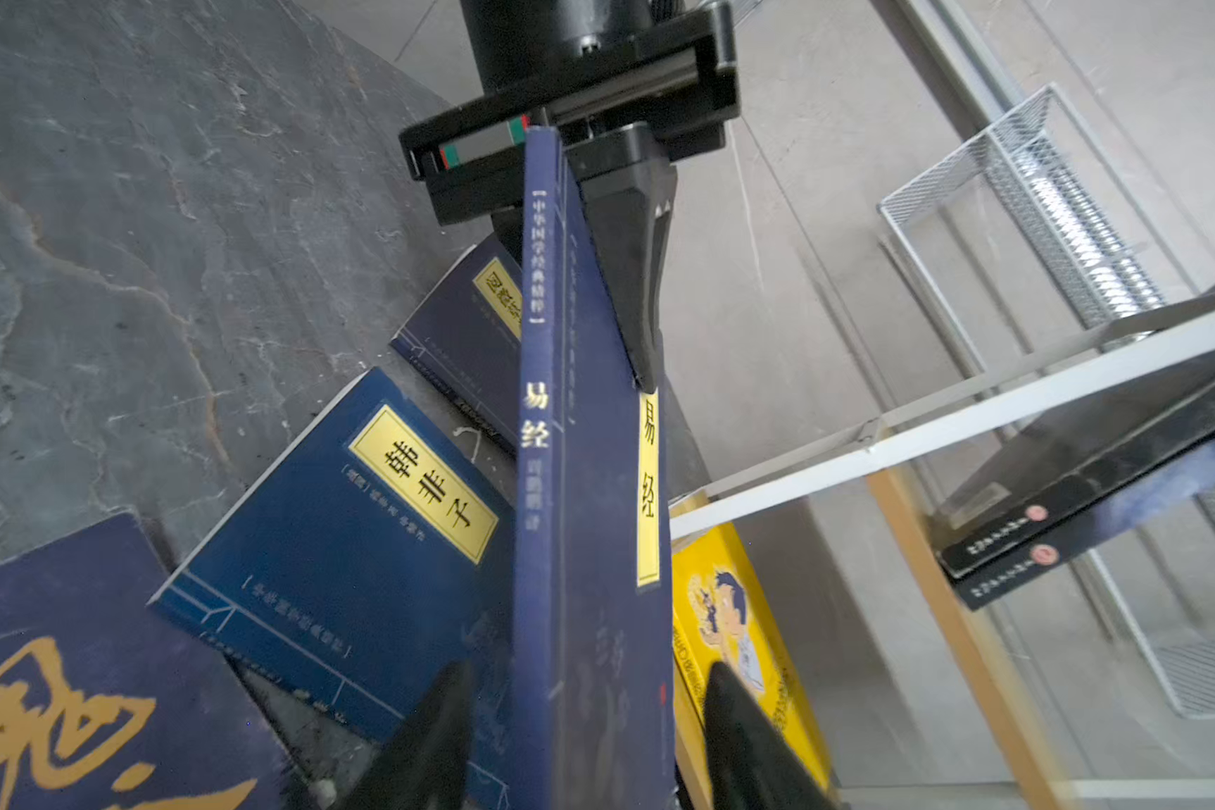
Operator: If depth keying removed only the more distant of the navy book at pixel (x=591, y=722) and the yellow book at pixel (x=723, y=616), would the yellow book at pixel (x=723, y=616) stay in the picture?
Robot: no
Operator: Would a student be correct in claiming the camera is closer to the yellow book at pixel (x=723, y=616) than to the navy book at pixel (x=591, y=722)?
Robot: no
